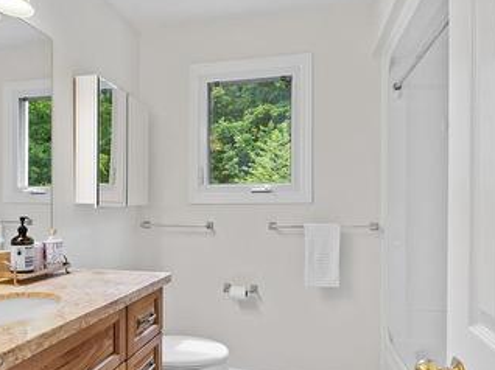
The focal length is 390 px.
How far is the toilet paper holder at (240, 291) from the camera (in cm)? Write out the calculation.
Edge pixels: (222, 291), (259, 292)
Real size ≈ 23.0 cm
Size in pixels = √((259 - 222)² + (292 - 291)²) = 37 px
Distance from the camera = focal length × real size / size in pixels = 390 × 23.0 / 37 = 242.4 cm
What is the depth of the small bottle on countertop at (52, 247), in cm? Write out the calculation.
Edge pixels: (51, 228), (54, 266)
Real size ≈ 15.1 cm
Size in pixels = √((54 - 51)² + (266 - 228)²) = 38 px
Distance from the camera = focal length × real size / size in pixels = 390 × 15.1 / 38 = 155.0 cm
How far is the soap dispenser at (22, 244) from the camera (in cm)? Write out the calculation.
Edge pixels: (23, 216), (22, 273)
Real size ≈ 21.1 cm
Size in pixels = √((23 - 22)² + (273 - 216)²) = 57 px
Distance from the camera = focal length × real size / size in pixels = 390 × 21.1 / 57 = 144.4 cm
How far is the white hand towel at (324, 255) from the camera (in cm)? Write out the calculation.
Edge pixels: (322, 223), (322, 287)
Real size ≈ 37.3 cm
Size in pixels = 287 - 223 = 64 px
Distance from the camera = focal length × real size / size in pixels = 390 × 37.3 / 64 = 227.3 cm
